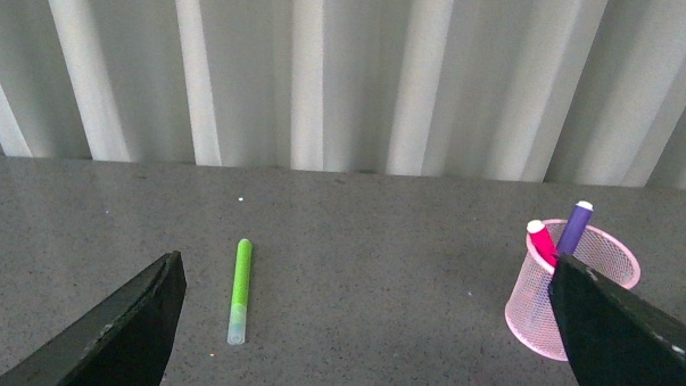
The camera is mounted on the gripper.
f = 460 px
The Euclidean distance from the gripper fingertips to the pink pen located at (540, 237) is 356 millimeters.
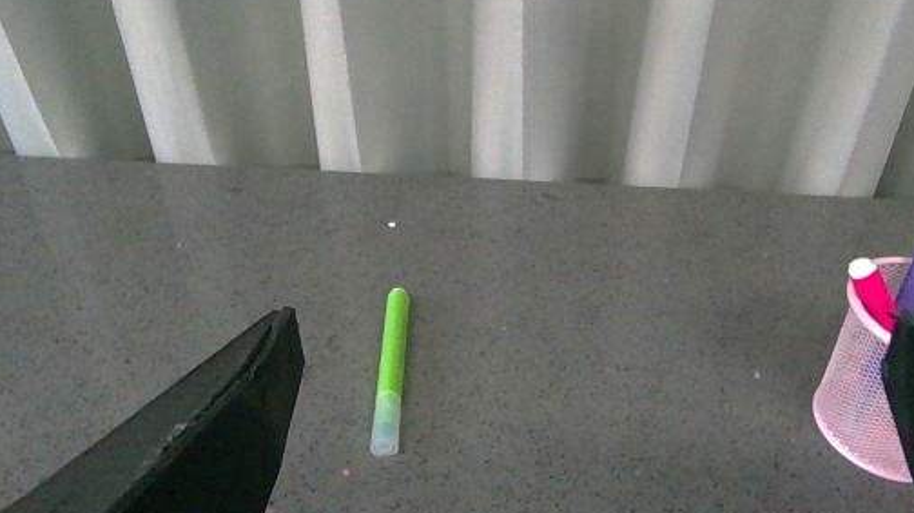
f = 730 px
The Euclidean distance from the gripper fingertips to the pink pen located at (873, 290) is 356 millimeters.
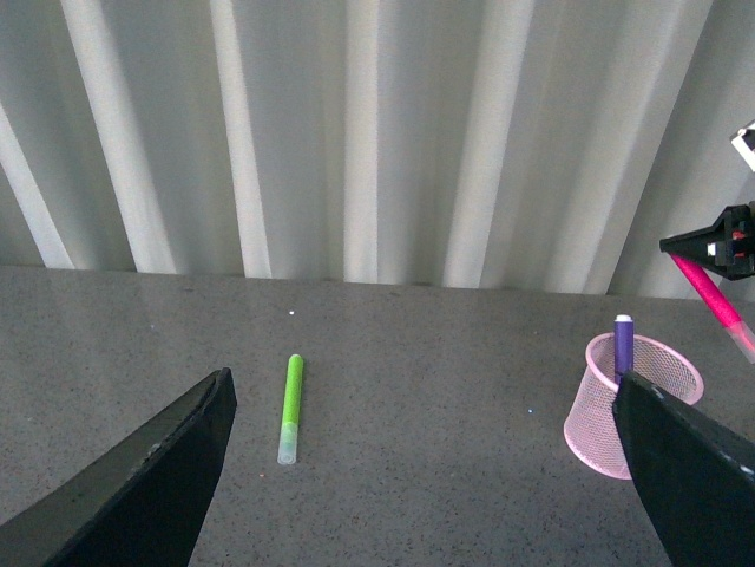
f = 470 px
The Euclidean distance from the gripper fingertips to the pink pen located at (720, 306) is 343 millimeters.
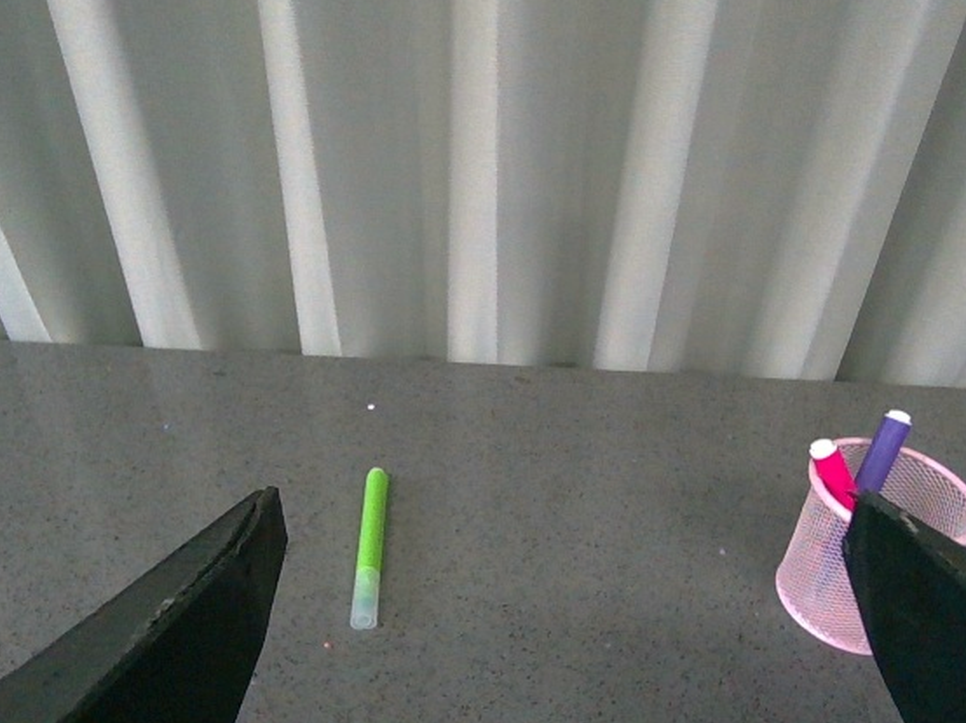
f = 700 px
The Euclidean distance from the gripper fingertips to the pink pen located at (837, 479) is 353 millimeters.
